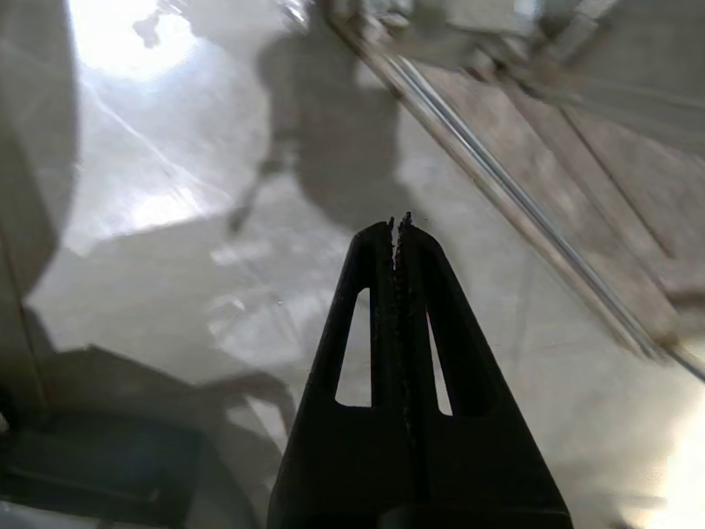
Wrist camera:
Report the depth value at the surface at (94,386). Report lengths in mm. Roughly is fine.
628
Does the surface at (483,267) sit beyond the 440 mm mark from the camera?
yes
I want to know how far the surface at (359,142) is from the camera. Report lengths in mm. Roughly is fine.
595
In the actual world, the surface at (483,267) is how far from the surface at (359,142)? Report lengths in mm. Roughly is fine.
224
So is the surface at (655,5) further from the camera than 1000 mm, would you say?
no
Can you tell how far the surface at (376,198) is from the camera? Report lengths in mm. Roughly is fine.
626
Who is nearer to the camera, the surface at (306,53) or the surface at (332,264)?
surface at (306,53)
